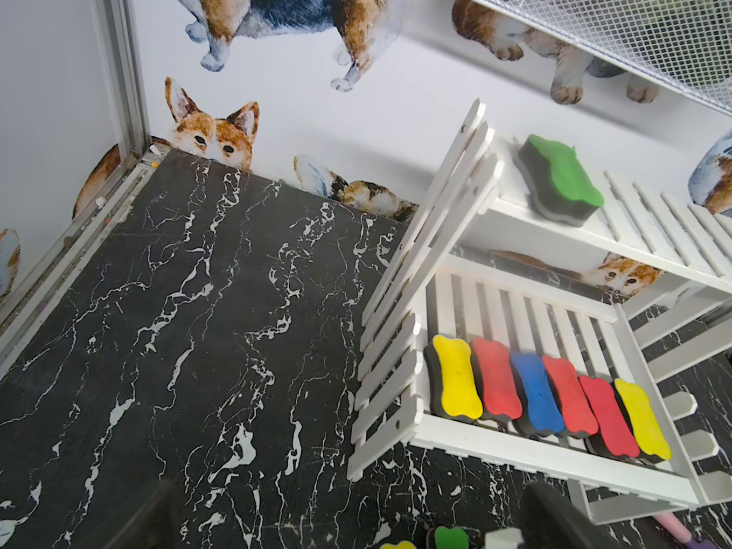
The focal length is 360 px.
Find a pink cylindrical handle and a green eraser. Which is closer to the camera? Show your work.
Pink cylindrical handle: at (680, 536), depth ≈ 44.6 cm
Green eraser: at (565, 195), depth ≈ 22.7 cm
Depths: 22.7 < 44.6
Closer: green eraser
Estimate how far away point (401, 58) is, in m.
0.494
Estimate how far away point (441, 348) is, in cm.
32.1
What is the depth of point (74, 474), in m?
0.318
